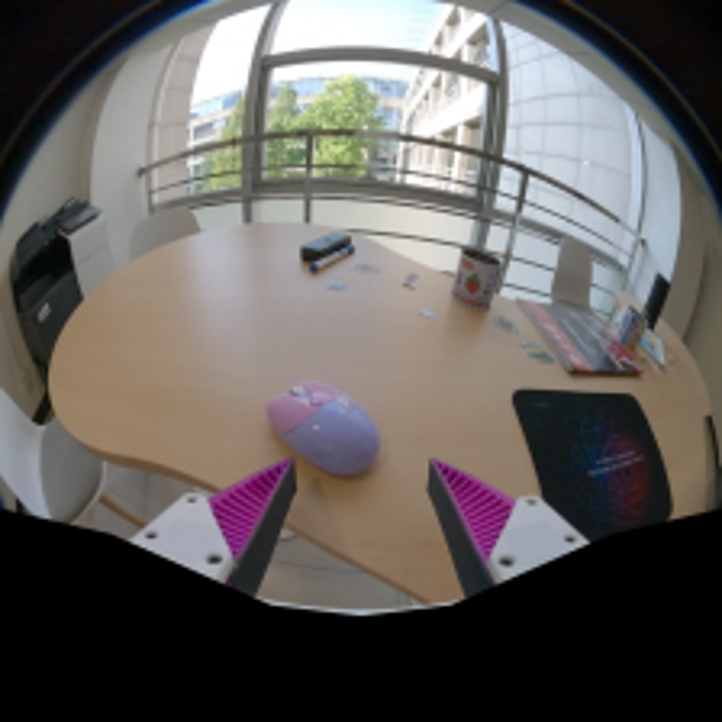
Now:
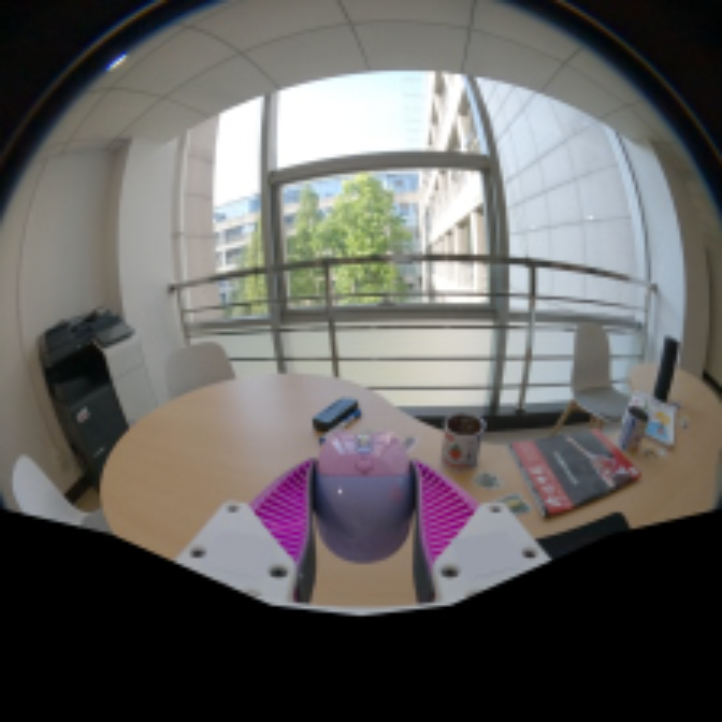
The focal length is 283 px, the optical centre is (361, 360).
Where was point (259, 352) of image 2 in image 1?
[226, 221]
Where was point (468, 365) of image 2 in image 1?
[445, 249]
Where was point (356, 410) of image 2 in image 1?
[349, 246]
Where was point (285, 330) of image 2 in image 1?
[256, 198]
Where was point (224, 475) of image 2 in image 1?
[192, 308]
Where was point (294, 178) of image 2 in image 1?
[289, 62]
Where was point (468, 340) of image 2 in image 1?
[449, 225]
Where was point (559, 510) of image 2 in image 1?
[582, 370]
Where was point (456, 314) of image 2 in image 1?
[440, 198]
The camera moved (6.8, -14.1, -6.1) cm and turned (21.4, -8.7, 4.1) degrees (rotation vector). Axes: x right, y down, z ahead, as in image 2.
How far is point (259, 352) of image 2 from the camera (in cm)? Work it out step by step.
Same point in image 1: (226, 221)
Lens distortion: too large to triangulate
Estimated depth ≈ 204.3 cm
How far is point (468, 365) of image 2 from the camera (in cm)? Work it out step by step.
Same point in image 1: (445, 249)
Lens distortion: too large to triangulate
Estimated depth ≈ 177.0 cm
